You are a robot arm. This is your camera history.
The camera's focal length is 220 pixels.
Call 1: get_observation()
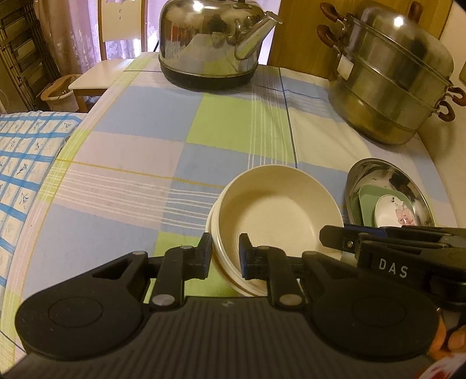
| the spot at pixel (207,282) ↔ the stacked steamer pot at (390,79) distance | 434 millimetres |
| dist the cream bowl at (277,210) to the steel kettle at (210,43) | 315 millimetres |
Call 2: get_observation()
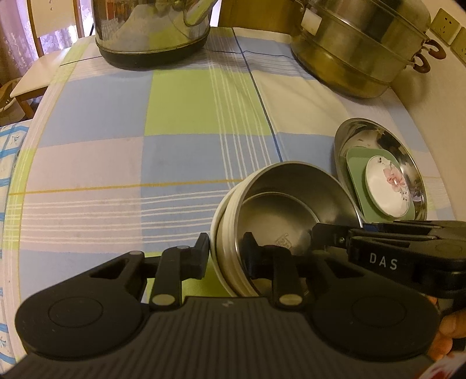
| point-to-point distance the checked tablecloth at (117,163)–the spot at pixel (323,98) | 364 millimetres |
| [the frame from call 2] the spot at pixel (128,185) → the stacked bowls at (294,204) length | 182 millimetres |
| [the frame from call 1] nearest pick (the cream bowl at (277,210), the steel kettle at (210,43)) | the cream bowl |
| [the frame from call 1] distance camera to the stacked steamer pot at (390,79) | 274 millimetres |
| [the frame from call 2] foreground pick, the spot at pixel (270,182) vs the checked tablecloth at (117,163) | the spot at pixel (270,182) |
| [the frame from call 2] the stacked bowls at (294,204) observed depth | 200 millimetres |
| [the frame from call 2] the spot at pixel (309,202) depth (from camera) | 196 millimetres |
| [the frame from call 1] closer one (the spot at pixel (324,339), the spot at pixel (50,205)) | the spot at pixel (324,339) |
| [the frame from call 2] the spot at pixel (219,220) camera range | 154 millimetres |
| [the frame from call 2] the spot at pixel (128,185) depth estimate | 231 millimetres |
